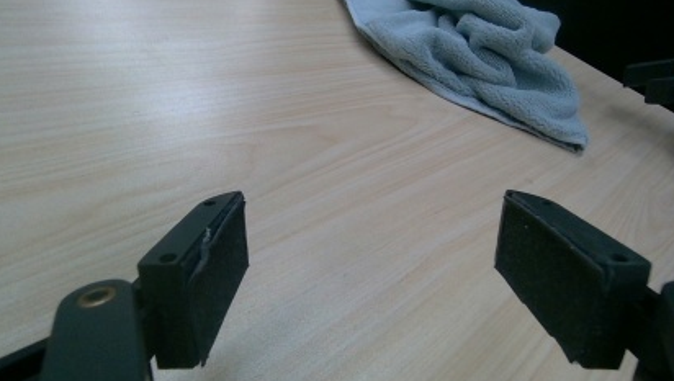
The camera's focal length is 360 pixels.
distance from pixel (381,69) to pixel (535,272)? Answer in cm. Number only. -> 27.7
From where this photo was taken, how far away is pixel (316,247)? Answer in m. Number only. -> 0.177
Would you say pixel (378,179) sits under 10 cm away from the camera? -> No
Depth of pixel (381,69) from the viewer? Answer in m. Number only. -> 0.326
